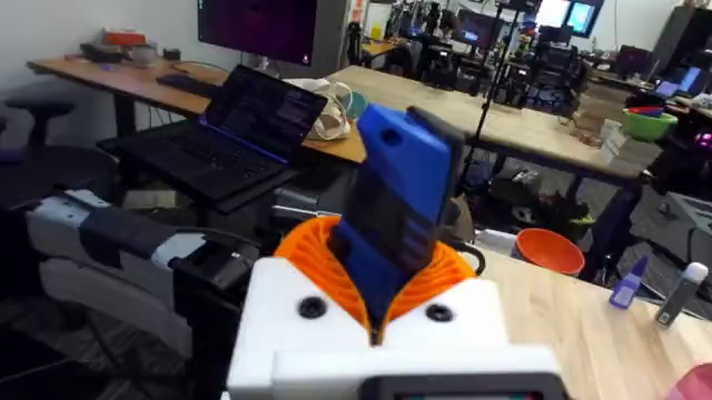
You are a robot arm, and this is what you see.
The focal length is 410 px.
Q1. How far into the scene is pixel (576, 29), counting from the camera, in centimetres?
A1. 514.1 cm.

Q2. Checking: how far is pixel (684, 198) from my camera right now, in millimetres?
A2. Pixel (684, 198) sits about 2656 mm away.

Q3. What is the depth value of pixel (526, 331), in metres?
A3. Approximately 0.667 m.

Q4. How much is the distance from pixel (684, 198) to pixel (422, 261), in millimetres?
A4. Somewhere around 3274 mm.

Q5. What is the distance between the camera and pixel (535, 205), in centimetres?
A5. 207.9 cm.

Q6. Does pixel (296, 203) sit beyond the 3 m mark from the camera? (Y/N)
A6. N.

